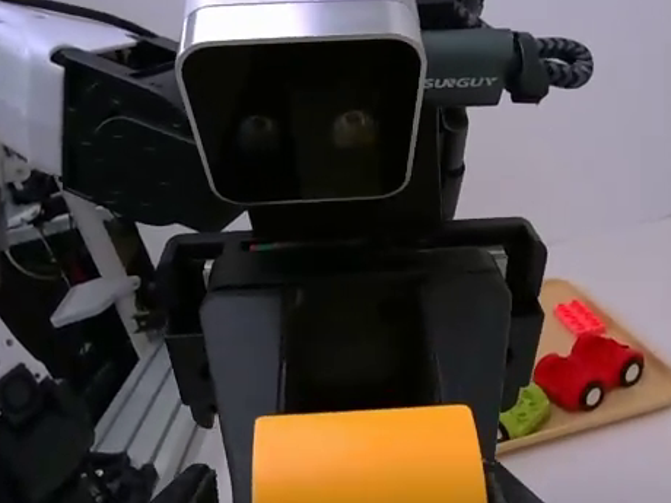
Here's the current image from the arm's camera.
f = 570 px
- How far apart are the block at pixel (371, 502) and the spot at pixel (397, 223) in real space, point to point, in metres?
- 0.087 metres
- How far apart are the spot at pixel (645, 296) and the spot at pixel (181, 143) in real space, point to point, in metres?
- 0.612 metres
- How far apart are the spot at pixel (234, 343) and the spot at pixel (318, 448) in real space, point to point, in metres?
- 0.047 metres
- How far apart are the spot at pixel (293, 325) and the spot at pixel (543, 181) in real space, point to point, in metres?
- 0.744 metres
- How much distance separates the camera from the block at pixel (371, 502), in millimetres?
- 76 millimetres
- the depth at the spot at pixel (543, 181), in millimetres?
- 803 millimetres
